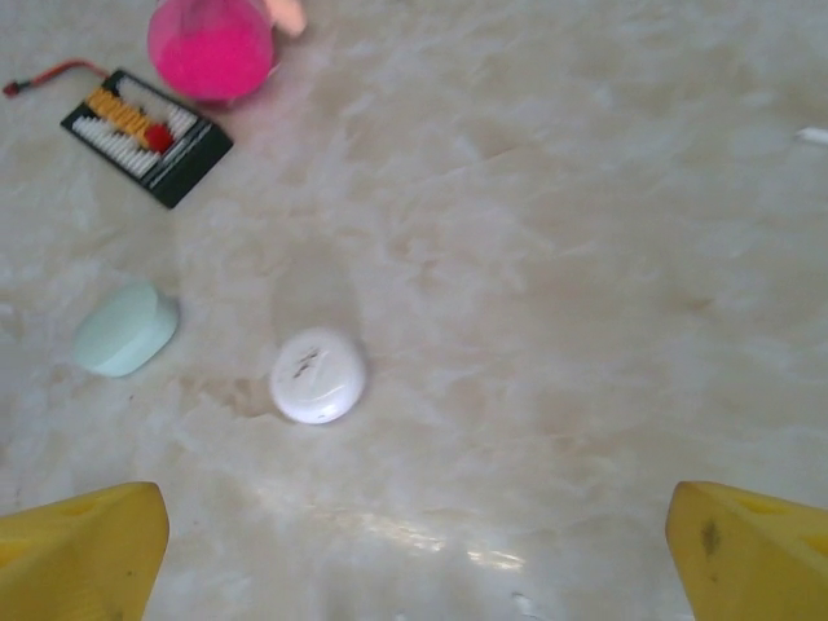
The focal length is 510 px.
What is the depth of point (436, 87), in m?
0.336
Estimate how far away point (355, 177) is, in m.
0.320
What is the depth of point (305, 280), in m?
0.297
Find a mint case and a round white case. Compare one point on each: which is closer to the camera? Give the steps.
Mint case: at (124, 330), depth ~ 28.3 cm
Round white case: at (317, 375), depth ~ 24.8 cm
Comparison: 24.8 < 28.3
Answer: round white case
